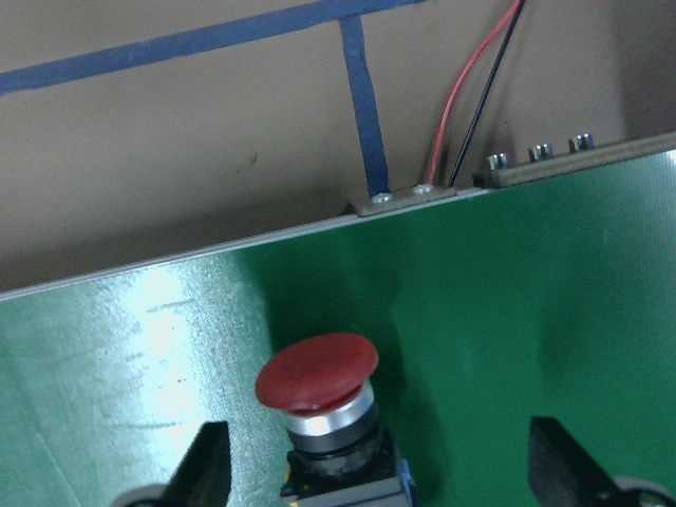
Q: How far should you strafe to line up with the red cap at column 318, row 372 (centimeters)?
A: left: 1.8
